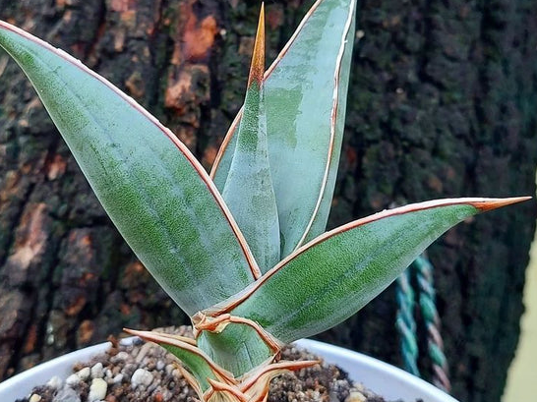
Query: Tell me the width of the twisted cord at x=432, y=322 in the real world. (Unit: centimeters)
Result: 0.5
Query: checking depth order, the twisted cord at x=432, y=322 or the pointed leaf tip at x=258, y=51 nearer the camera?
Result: pointed leaf tip
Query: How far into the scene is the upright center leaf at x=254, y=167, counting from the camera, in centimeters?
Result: 22.3
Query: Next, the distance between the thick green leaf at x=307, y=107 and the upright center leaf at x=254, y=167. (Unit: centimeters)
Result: 3.2
